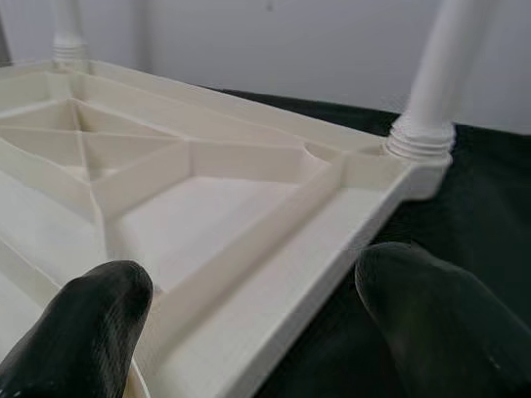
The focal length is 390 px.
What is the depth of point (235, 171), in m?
0.338
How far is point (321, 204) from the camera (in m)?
0.296
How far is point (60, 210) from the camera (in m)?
0.276
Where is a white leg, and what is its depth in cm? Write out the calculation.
Pixel: (69, 44)
Edge pixels: (54, 35), (82, 33)
Apparent size = √((82 - 54)² + (35 - 33)²) = 28 px
Real size ≈ 3.6 cm
Depth = focal length × real size / apparent size = 390 × 3.6 / 28 = 50.1 cm
